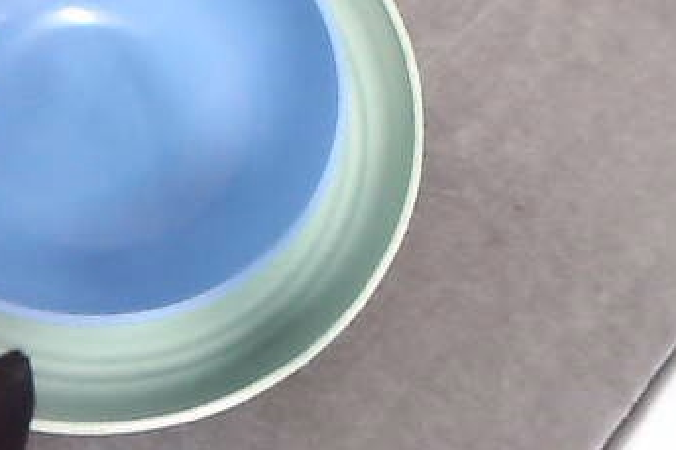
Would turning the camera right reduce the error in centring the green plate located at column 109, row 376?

no

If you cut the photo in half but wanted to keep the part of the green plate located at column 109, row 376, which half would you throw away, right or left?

right

